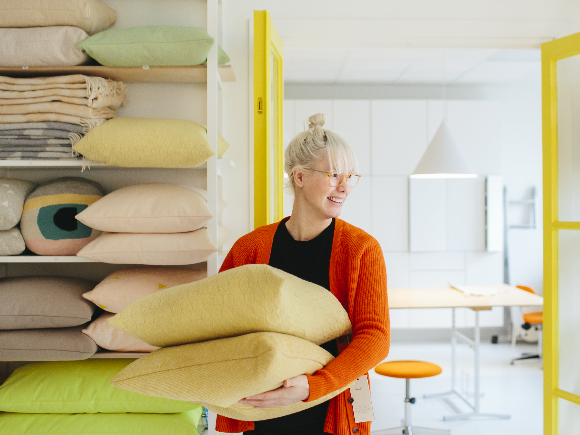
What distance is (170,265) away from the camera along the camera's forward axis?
6.63 feet

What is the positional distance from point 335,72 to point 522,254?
2981 millimetres

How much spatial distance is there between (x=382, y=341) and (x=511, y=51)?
4.26 m

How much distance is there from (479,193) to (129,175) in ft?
13.7

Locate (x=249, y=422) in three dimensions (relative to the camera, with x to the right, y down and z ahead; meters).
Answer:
(-0.11, 0.55, 1.39)

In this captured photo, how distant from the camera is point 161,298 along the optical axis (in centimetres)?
114

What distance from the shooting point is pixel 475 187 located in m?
5.37

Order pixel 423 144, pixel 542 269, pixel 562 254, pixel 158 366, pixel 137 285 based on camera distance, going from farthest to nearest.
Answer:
pixel 423 144 > pixel 542 269 > pixel 562 254 > pixel 137 285 > pixel 158 366

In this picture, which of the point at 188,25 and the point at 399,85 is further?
the point at 399,85

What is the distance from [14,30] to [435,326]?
186 inches

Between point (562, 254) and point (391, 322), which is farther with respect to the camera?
point (391, 322)

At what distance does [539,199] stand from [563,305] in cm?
411

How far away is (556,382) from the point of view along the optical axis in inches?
83.8

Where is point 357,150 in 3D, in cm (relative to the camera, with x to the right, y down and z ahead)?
(72, -71, 540)

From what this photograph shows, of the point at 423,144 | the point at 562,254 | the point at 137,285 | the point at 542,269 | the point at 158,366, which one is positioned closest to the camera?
the point at 158,366

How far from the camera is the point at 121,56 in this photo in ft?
5.95

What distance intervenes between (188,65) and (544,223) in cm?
160

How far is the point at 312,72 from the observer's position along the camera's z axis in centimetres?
532

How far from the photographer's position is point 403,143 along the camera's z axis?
5.34m

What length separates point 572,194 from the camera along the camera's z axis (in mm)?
2131

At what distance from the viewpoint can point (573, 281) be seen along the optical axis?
2.18 meters

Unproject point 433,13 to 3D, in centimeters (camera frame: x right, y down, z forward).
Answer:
(62, -88, 217)
